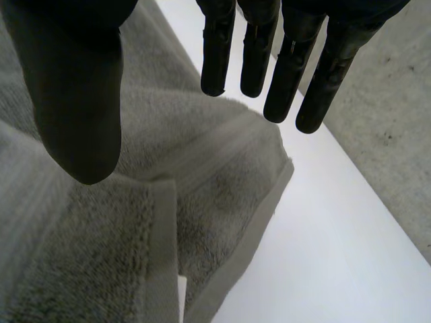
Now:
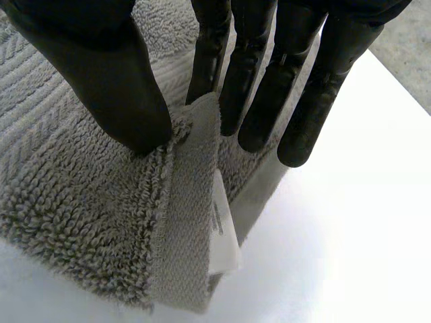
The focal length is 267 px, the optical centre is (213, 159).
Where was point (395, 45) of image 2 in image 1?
[354, 135]
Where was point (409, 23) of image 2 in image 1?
[365, 120]
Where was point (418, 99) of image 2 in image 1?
[373, 185]
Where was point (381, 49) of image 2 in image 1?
[343, 136]
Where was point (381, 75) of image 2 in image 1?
[341, 163]
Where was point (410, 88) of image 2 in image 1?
[366, 175]
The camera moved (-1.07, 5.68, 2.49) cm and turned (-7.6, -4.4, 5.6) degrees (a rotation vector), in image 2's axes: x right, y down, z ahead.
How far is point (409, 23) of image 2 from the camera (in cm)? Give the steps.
Match in image 1: (365, 120)
Lens distortion: small
With the camera's turn undone = (365, 120) rotated by (7.6, 4.4, -5.6) degrees = (392, 63)
Parallax in y = 63 - 23 = 40 px
Pixels from centre = 63 - 159 = -96 px
Depth = (focal length * move down - pixels from centre * move ahead) / parallax = (267 * 5.68 - (-96) * 2.49) / 40 = (1516.56 - (-239.04)) / 40 = 1755.6 / 40 = 43.9 cm
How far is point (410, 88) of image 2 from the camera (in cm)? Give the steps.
Match in image 1: (366, 175)
Lens distortion: small
With the camera's turn undone = (366, 175) rotated by (7.6, 4.4, -5.6) degrees = (394, 123)
Parallax in y = 123 - 88 = 35 px
Pixels from centre = 123 - 159 = -36 px
Depth = (focal length * move down - pixels from centre * move ahead) / parallax = (267 * 5.68 - (-36) * 2.49) / 35 = (1516.56 - (-89.64)) / 35 = 1606.2 / 35 = 45.9 cm
